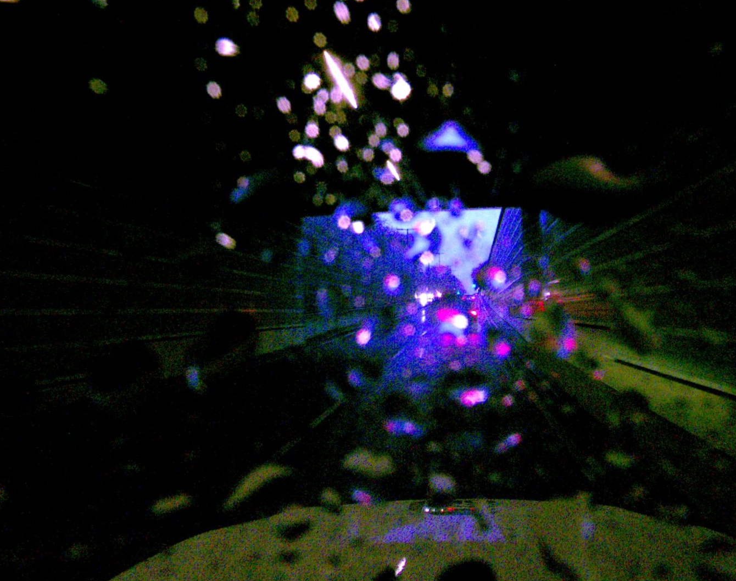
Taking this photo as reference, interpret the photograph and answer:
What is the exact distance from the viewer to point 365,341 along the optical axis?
66.5 feet

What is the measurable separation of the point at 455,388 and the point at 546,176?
27.2ft

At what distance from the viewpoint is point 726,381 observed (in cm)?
454

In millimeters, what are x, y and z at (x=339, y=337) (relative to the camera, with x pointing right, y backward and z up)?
(-1127, -22219, -1913)

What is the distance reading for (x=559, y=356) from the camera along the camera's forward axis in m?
13.2

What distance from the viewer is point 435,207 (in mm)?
18836

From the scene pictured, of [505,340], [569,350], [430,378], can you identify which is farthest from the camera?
[505,340]

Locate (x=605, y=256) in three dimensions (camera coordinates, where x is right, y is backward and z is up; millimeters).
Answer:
(4018, -8608, 579)

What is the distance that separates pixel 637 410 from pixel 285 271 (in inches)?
534

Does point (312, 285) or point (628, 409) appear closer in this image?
point (628, 409)

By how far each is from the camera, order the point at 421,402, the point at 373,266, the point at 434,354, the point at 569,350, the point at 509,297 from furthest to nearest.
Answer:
the point at 373,266, the point at 509,297, the point at 434,354, the point at 569,350, the point at 421,402

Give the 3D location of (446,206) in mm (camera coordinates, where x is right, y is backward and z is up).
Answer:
(2776, -18754, 2969)

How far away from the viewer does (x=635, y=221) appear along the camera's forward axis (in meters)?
7.02

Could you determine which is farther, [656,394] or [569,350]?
[569,350]

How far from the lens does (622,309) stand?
7.74 m

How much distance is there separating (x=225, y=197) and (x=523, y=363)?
8.56 metres

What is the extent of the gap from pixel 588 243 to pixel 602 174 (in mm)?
1614

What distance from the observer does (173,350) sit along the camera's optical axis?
11.7 m

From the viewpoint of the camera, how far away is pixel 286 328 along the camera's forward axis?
18263 mm

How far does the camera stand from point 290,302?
61.4 ft

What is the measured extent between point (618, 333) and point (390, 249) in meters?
35.0

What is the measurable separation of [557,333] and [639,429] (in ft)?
25.5

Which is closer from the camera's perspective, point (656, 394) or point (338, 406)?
point (656, 394)
